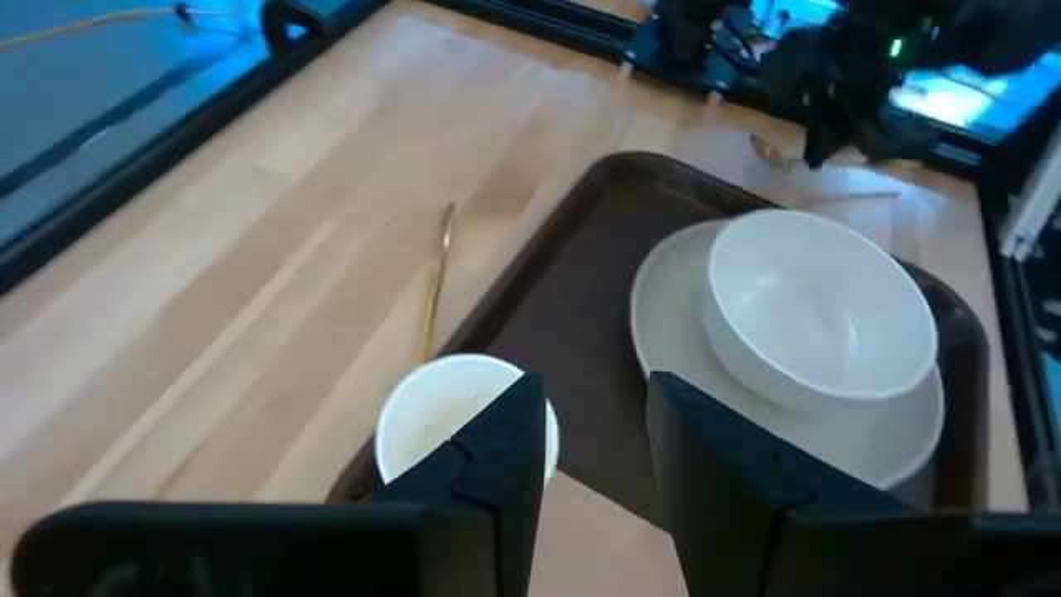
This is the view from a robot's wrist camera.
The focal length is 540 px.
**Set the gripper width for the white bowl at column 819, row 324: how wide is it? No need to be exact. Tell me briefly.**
Looks like 16 centimetres.

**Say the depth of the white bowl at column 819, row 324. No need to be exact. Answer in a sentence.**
The depth is 41 centimetres.

